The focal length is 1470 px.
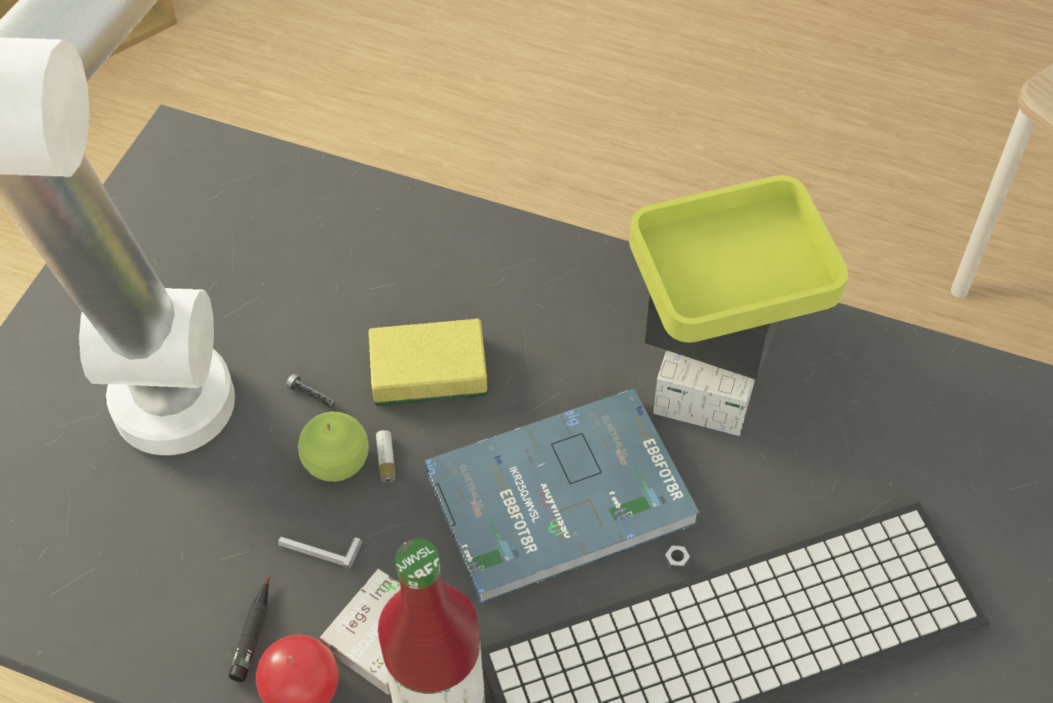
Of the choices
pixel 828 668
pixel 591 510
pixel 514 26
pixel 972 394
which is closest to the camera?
pixel 828 668

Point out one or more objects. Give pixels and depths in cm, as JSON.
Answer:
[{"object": "marker", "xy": [250, 635], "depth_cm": 128.9}, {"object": "book", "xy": [559, 494], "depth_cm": 135.8}]

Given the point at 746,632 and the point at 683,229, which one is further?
the point at 683,229

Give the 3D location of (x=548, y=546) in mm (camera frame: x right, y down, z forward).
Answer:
(20, 176, 1328)

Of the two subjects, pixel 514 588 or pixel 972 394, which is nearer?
pixel 514 588

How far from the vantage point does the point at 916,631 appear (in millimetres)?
1283

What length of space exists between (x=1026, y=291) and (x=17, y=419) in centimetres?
168.0

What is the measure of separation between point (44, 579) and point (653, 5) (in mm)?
1876

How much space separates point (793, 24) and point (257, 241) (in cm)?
157.2

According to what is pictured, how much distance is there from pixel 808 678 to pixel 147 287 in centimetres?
65.3

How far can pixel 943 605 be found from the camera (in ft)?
4.263

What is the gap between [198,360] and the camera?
1.339 m

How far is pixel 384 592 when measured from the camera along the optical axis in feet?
4.264

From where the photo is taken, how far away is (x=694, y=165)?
2612 millimetres

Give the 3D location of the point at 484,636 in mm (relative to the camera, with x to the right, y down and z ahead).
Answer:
(-38, 253, 1302)

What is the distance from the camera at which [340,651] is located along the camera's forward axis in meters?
1.268

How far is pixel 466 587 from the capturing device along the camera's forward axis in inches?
52.35

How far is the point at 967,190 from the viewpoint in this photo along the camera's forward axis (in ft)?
8.444
